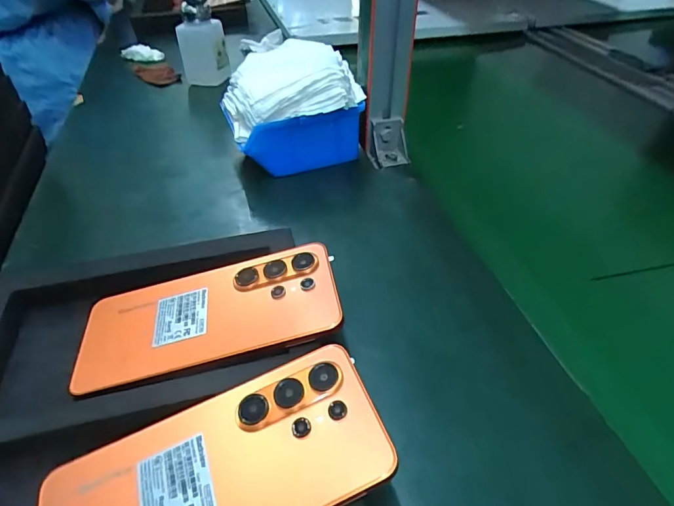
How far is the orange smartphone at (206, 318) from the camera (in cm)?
28.7
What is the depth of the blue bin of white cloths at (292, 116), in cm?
47.4
